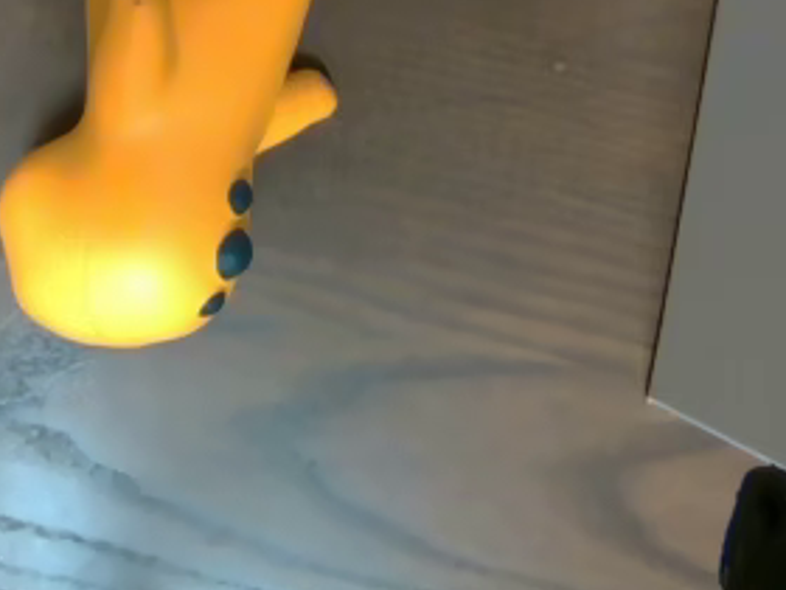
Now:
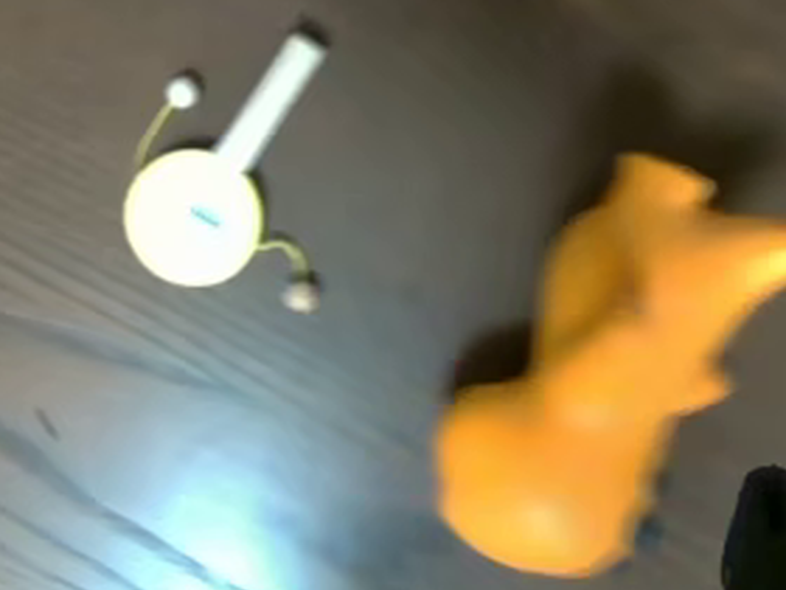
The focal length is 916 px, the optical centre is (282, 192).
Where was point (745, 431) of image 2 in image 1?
[372, 146]
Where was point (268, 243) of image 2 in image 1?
out of view
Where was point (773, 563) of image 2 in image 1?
on the gripper
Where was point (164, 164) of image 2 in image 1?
out of view
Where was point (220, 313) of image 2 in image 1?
out of view
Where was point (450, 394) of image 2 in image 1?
hidden
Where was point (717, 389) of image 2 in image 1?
[322, 99]
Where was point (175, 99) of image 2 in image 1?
out of view
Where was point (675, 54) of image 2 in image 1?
out of view
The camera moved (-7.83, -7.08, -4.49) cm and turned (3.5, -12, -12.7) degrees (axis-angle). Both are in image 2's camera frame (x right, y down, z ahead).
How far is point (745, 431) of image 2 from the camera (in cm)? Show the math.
Same point in image 1: (372, 146)
Lens distortion: small
Without the rotation = (372, 146) rotated by (-3.5, 12, 12.7) degrees = (573, 245)
Shift in y = 245 − 431 = -186 px
Pixels from centre = 245 − 192 = 53 px
Depth = (focal length × move down − pixels from centre × move ahead) ÷ shift = (916 × (-7.08) − 53 × (-4.49)) ÷ (-186) = (-6485.28 − (-237.97)) ÷ (-186) = -6247.31 ÷ (-186) = 33.6 cm
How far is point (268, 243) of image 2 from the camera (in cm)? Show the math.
Same point in image 1: out of view, so can't triangulate
Depth by eye ≈ 34.2 cm
